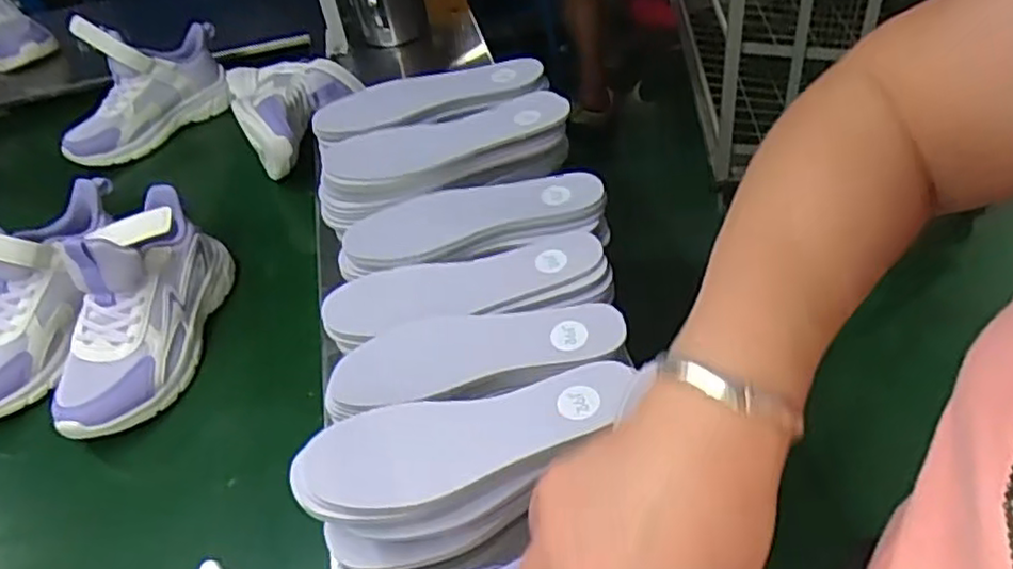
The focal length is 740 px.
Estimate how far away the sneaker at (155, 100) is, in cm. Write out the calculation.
Opposite edges: (69, 30), (215, 30)
Physical size parallel to the image plane ~ 19.0 cm
Size in the image = 215 - 69 = 146 px
Depth = focal length * physical size / size in the image = 740 * 19.0 / 146 = 96.3 cm
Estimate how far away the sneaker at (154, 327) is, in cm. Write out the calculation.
Opposite edges: (153, 184), (153, 418)
Physical size parallel to the image plane ~ 20.0 cm
Size in the image = 418 - 184 = 234 px
Depth = focal length * physical size / size in the image = 740 * 20.0 / 234 = 63.2 cm
